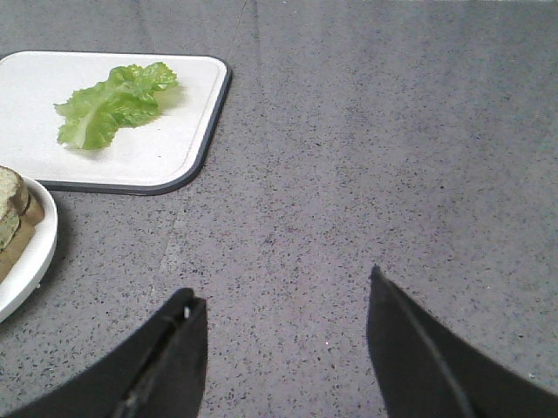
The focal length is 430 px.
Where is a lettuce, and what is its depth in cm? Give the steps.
Location: (119, 102)
Edges: (57, 137), (172, 71)
Apparent size = √((172 - 57)² + (137 - 71)²) = 133 px
Real size ≈ 14.2 cm
Depth = focal length × real size / apparent size = 430 × 14.2 / 133 = 45.9 cm
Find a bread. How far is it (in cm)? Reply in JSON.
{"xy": [22, 212], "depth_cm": 34.6}
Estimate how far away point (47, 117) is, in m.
0.48
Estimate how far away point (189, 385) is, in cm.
9.8
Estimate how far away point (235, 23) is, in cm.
63.5
